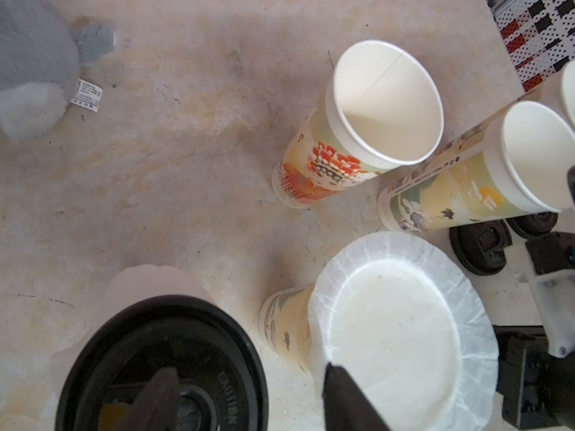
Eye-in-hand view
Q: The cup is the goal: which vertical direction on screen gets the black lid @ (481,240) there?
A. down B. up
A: B. up
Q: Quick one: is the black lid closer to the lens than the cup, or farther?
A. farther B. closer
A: A. farther
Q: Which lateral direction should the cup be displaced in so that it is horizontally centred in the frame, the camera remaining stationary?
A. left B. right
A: A. left
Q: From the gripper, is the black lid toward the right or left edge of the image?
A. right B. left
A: A. right
